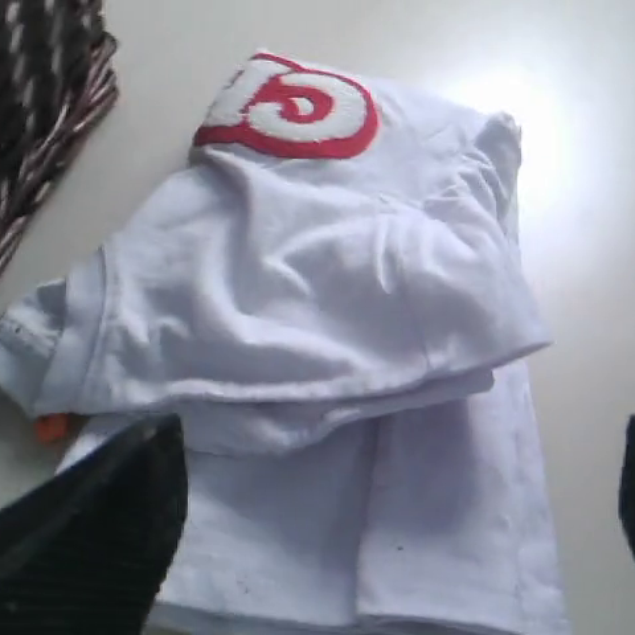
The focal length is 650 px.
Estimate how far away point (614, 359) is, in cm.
35.1
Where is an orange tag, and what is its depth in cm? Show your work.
Position in the image: (52, 426)
Opposite edges: (35, 429), (69, 429)
Apparent span = 69 - 35 = 34 px
Actual span ≈ 1.4 cm
Depth = focal length · actual span / apparent span = 650 · 1.4 / 34 = 26.8 cm
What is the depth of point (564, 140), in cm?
46.4
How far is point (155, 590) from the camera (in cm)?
10.6
